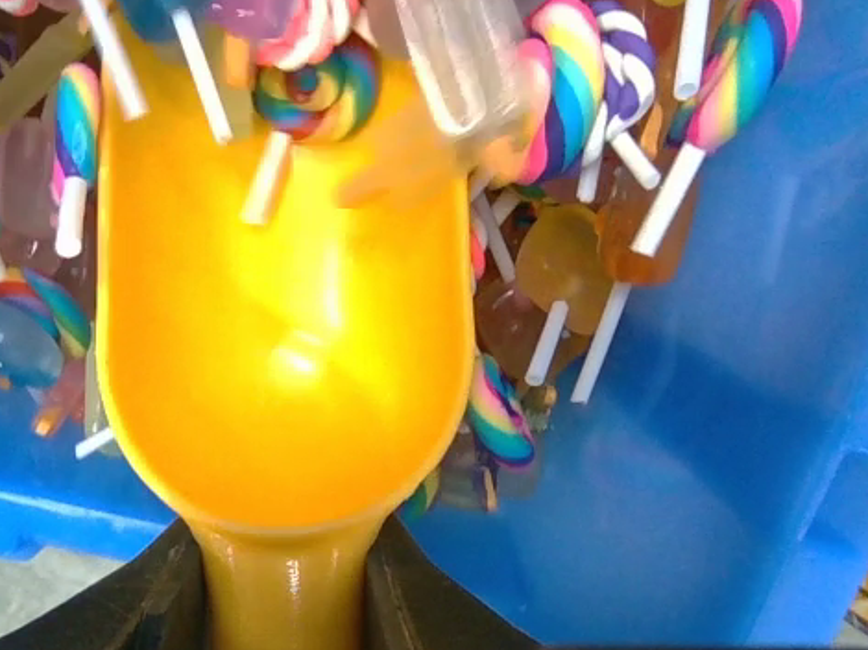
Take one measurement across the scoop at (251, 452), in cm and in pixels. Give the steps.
Actual size ≈ 4.5 cm
Edge pixels: (123, 448), (440, 458)
Apparent size = √((440 − 123)² + (458 − 448)²) = 317 px
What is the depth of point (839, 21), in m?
0.101
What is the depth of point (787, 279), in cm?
10.5
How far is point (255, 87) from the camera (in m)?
0.127
